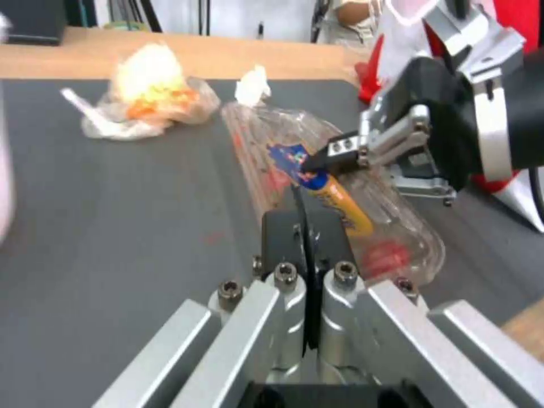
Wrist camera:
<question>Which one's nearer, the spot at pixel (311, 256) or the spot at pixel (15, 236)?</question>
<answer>spot at pixel (311, 256)</answer>
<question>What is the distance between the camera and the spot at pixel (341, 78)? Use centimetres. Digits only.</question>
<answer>53.6</answer>
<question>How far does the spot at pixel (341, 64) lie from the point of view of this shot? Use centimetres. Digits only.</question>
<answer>61.4</answer>
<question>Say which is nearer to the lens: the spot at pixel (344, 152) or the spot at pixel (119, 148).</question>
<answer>spot at pixel (344, 152)</answer>
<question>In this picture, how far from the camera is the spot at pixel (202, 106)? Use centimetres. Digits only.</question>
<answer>30.6</answer>
